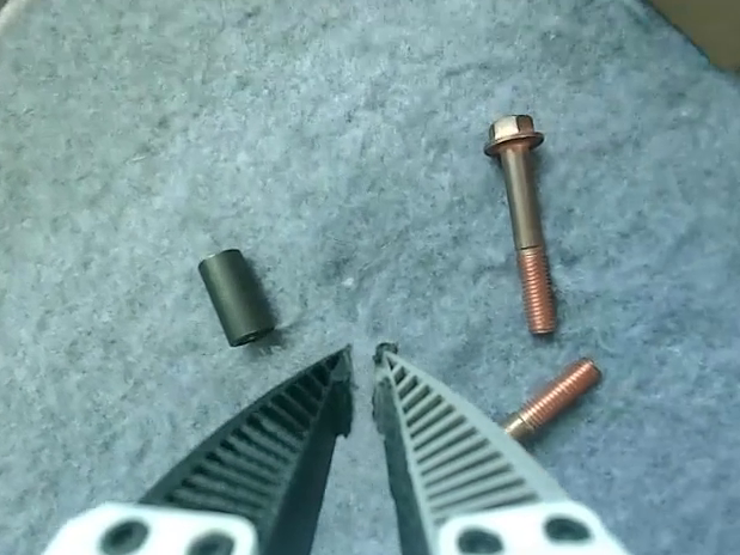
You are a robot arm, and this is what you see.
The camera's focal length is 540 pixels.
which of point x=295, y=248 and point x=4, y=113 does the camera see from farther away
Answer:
point x=4, y=113
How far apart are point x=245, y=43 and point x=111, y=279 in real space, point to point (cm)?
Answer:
11.4
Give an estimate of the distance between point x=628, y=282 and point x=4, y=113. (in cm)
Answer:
28.4
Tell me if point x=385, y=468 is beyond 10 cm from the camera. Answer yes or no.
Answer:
yes
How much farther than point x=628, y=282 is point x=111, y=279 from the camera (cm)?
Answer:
5.1
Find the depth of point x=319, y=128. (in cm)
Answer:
21.3
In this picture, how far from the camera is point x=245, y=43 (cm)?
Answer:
22.8
